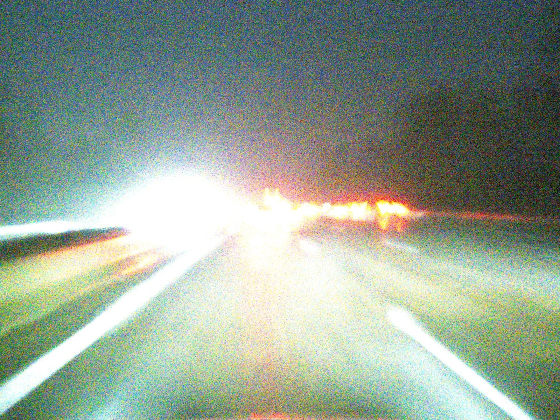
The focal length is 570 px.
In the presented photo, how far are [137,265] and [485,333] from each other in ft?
31.0

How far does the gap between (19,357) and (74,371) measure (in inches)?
32.9

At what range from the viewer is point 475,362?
564cm

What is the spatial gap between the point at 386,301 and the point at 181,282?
431 centimetres

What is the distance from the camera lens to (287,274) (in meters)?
12.8

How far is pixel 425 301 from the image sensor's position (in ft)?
30.8

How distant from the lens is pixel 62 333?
669 centimetres

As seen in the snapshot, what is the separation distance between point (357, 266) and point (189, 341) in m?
8.59

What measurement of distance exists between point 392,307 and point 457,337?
2.08m

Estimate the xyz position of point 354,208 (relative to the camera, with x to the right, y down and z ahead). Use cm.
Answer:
(1054, -25, 7995)

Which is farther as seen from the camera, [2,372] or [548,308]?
[548,308]

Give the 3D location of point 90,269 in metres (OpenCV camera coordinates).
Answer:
(-3.70, 1.11, 10.97)

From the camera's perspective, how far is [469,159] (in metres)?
74.4

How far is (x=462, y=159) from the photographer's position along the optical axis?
246ft

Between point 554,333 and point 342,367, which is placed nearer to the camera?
point 342,367

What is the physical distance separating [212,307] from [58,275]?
2737 mm

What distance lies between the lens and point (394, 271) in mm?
13726

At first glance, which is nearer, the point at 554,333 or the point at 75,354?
the point at 75,354

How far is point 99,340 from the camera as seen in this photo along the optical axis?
6570mm

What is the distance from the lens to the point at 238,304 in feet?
28.4

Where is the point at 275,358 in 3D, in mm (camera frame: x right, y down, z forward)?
(-41, 1486, 5942)

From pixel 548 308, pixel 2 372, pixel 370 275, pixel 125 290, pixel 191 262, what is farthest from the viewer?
pixel 191 262

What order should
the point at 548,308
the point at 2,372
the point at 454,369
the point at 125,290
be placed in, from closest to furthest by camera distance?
the point at 2,372
the point at 454,369
the point at 548,308
the point at 125,290
